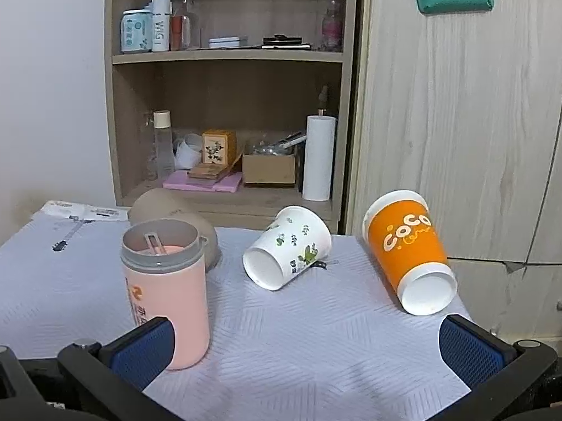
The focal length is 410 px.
Which direction, right or left, would a robot push the pink cup at x=173, y=256 to get it to the orange paper cup at x=400, y=236? right
Camera-relative depth: does the pink cup at x=173, y=256 move closer or farther to get to the orange paper cup at x=400, y=236? farther
Check this for me: is the orange paper cup at x=400, y=236 narrower than 3 cm? (Y/N) N
